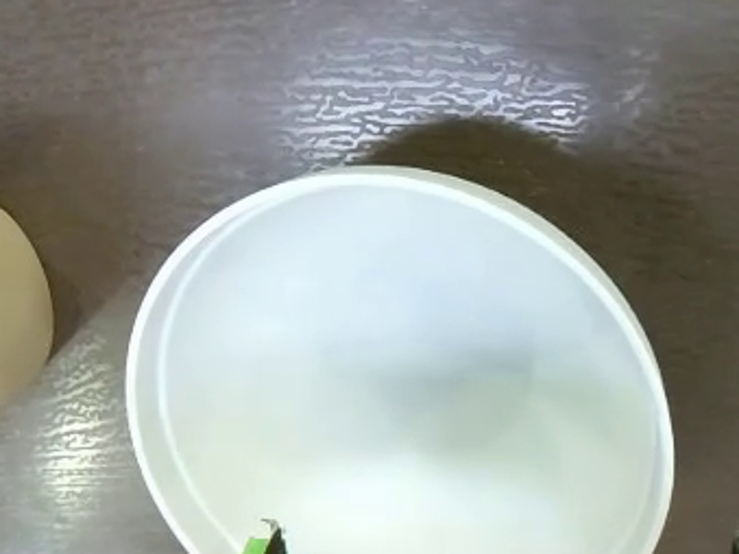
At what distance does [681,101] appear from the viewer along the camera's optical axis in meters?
0.163

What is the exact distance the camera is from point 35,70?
0.210 metres

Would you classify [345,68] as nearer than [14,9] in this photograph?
Yes

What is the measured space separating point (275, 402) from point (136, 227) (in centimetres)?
6.4

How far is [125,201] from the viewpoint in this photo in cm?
21.4

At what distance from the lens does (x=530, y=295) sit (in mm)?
181

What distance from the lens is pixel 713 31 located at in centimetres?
15.6

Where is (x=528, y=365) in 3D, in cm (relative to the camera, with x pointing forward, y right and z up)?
(18.7, 3.8, -2.1)

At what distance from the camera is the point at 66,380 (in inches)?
9.46

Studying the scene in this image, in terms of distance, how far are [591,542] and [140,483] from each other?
14.8 cm

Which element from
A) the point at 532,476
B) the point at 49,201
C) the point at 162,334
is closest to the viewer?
the point at 162,334

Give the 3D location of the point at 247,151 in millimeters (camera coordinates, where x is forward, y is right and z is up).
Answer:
(197, -31, 31)

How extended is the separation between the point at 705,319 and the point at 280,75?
0.388 feet

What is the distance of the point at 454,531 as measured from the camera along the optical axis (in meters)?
0.190

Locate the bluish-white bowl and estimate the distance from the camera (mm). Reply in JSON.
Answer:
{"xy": [404, 408], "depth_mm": 198}

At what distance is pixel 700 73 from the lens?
16.0 centimetres

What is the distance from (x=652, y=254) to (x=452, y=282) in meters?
0.048

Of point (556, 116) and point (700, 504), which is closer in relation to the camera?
point (556, 116)
